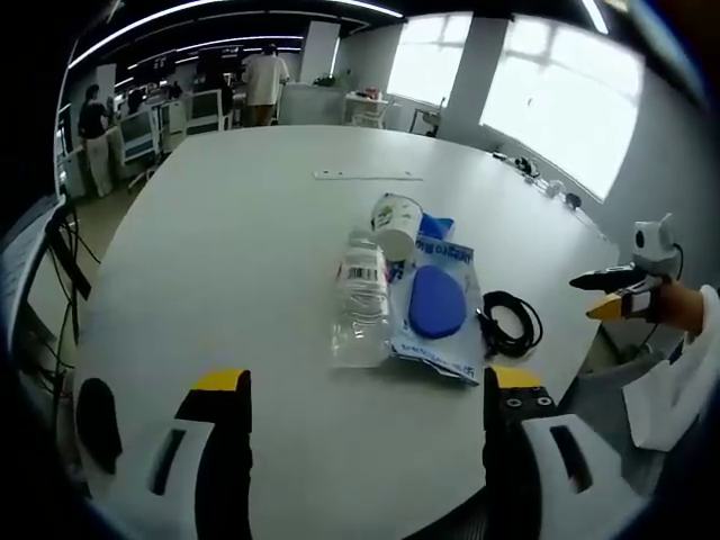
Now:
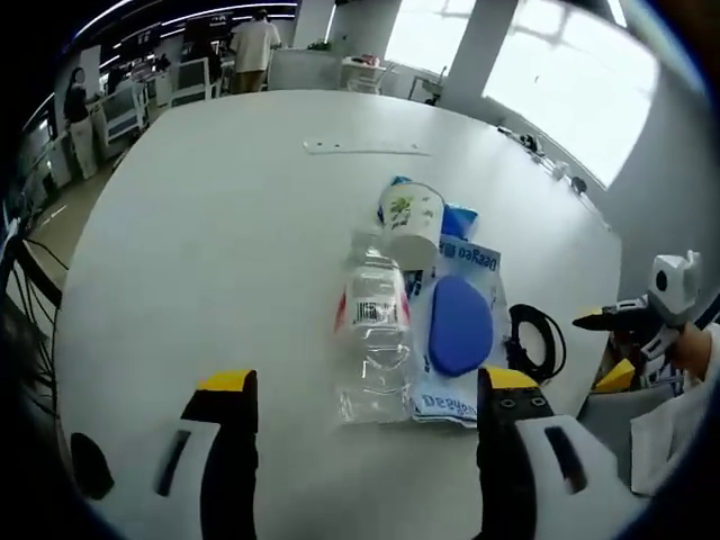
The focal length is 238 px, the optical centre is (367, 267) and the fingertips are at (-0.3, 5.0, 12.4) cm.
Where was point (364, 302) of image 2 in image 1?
[353, 268]
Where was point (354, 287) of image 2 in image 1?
[347, 260]
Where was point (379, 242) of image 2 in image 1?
[369, 236]
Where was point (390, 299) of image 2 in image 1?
[373, 266]
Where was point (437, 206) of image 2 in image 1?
[415, 212]
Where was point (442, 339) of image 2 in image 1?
[420, 311]
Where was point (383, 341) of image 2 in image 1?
[368, 300]
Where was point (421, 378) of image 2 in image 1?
[400, 333]
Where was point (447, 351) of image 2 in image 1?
[424, 319]
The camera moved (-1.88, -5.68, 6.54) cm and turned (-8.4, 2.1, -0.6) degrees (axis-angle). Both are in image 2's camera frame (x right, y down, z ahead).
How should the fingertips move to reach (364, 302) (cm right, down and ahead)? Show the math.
Match in image 1: (353, 268)
Lens distortion: small
Without the rotation = (353, 268) rotated by (8.4, -2.1, 0.6) degrees = (344, 233)
Parallax in y = 233 - 302 = -69 px
Pixels from centre = 233 - 267 = -34 px
Depth = (focal length * move down - pixels from centre * move ahead) / parallax = (238 * (-5.68) - (-34) * 6.54) / (-69) = (-1351.84 - (-222.36)) / (-69) = -1129.48 / (-69) = 16.4 cm
Right of the camera = (x - centre x) * depth / focal length = (364 - 367) * 16.4 / 238 = -0.2 cm
Down from the camera = (y - centre y) * depth / focal length = (302 - 267) * 16.4 / 238 = 2.4 cm
Offset = (right, down, depth) - fingertips = (-0.2, 2.4, 16.4) - (-0.3, 5.0, 12.4) = (0.1, -2.6, 4.0) cm
Between the fingers? no
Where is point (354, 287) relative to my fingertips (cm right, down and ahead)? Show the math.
Match in image 1: (347, 260)
Lens distortion: small
Without the rotation = (347, 260) rotated by (8.4, -2.1, 0.6) degrees = (338, 224)
Parallax in y = 224 - 287 = -63 px
Pixels from centre = 224 - 267 = -43 px
Depth = (focal length * move down - pixels from centre * move ahead) / parallax = (238 * (-5.68) - (-43) * 6.54) / (-63) = (-1351.84 - (-281.22)) / (-63) = -1070.62 / (-63) = 17.0 cm
Right of the camera = (x - centre x) * depth / focal length = (354 - 367) * 17.0 / 238 = -0.9 cm
Down from the camera = (y - centre y) * depth / focal length = (287 - 267) * 17.0 / 238 = 1.4 cm
Offset = (right, down, depth) - fingertips = (-0.9, 1.4, 17.0) - (-0.3, 5.0, 12.4) = (-0.6, -3.6, 4.6) cm
Between the fingers? no
